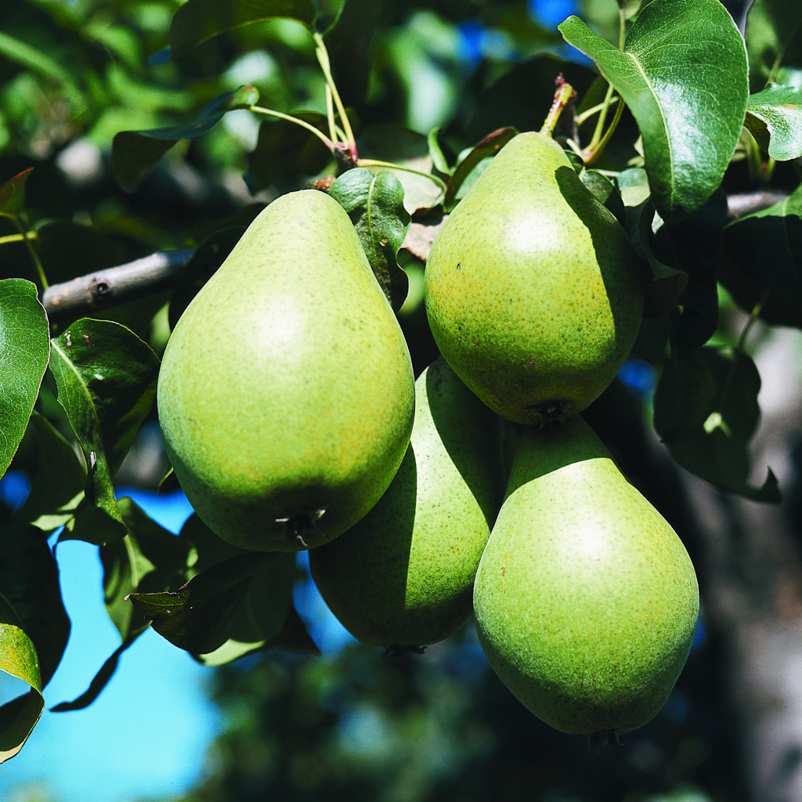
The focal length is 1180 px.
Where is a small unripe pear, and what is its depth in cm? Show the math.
Location: (583, 590)
Edge pixels: (555, 427), (608, 737)
Size in pixels = √((608 - 555)² + (737 - 427)²) = 314 px
Real size ≈ 8.4 cm
Depth = focal length × real size / size in pixels = 1180 × 8.4 / 314 = 31.6 cm
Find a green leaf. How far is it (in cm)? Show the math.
Location: (103, 402)
Edge pixels: (102, 321), (105, 540)
Size in pixels = √((105 - 102)² + (540 - 321)²) = 219 px
Real size ≈ 6.6 cm
Depth = focal length × real size / size in pixels = 1180 × 6.6 / 219 = 35.6 cm
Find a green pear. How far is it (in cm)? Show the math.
Location: (287, 382)
Edge pixels: (270, 549), (308, 190)
Size in pixels = √((308 - 270)² + (549 - 190)²) = 361 px
Real size ≈ 9.2 cm
Depth = focal length × real size / size in pixels = 1180 × 9.2 / 361 = 30.1 cm
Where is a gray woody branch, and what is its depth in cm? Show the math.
Location: (171, 269)
Edge pixels: (42, 302), (783, 196)
Size in pixels = √((783 - 42)² + (302 - 196)²) = 749 px
Real size ≈ 25.1 cm
Depth = focal length × real size / size in pixels = 1180 × 25.1 / 749 = 39.5 cm
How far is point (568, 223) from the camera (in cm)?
31.7
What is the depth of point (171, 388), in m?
0.306
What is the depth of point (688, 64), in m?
0.316
